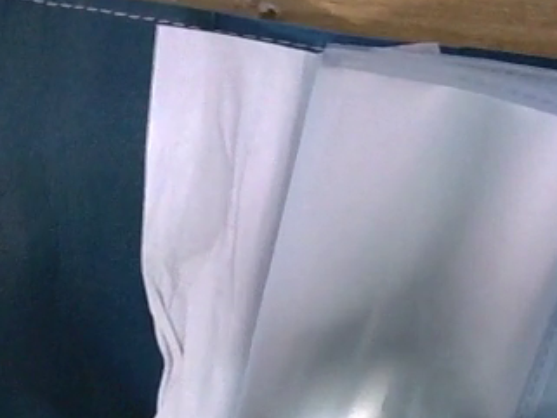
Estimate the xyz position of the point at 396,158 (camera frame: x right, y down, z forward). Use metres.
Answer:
(0.017, -0.007, 0.095)

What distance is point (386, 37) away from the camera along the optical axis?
0.389 ft

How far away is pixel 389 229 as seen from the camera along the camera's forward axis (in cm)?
9.5

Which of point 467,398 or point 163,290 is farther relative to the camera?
point 163,290

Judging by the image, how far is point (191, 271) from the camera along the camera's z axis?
12.9 cm

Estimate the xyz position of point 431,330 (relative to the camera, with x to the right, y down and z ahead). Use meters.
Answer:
(0.021, 0.017, 0.093)

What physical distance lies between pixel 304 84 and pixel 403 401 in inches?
2.19

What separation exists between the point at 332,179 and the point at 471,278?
0.97 inches

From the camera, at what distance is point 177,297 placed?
0.429 ft

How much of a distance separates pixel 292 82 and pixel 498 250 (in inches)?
1.91

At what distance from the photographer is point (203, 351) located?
126 mm

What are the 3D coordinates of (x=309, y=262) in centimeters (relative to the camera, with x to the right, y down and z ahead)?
(0.5, 0.8, 10.2)

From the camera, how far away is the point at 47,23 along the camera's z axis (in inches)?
6.19

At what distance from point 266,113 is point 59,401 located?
85 mm

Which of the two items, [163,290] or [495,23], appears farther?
[163,290]

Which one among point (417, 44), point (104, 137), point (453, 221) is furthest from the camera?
point (104, 137)

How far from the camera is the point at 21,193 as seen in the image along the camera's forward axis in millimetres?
161

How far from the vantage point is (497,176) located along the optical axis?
0.089 m

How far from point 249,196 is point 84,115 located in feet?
0.162

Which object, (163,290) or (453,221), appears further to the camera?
(163,290)

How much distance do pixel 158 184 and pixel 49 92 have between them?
0.040 metres

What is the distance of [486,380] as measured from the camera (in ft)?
0.299

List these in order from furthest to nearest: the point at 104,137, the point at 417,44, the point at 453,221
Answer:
the point at 104,137, the point at 417,44, the point at 453,221
